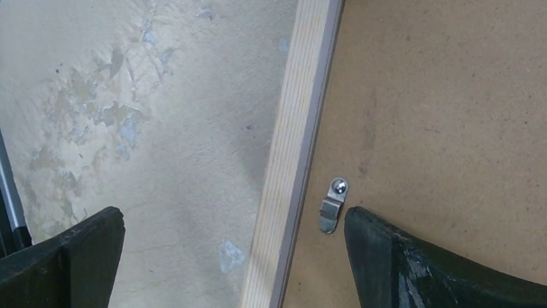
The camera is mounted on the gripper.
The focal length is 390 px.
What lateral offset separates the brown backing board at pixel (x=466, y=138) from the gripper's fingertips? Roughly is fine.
8 centimeters to the right
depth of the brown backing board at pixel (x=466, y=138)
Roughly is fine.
14 centimeters
